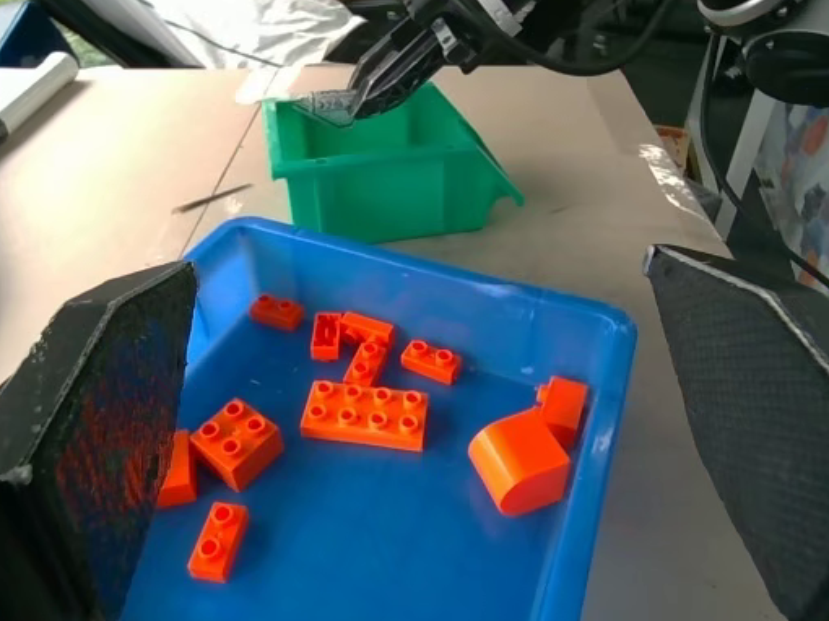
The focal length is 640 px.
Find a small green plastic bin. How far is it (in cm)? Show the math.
Location: (436, 181)
Endpoints: (273, 176), (492, 155)
Size in pixels = sqrt((492 - 273)^2 + (176 - 155)^2) = 220 px
Actual size ≈ 12.9 cm
Distance from the camera = focal length * actual size / size in pixels = 640 * 12.9 / 220 = 37.5 cm
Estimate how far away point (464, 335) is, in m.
0.321
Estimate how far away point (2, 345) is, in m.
0.358
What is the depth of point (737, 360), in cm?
7.6
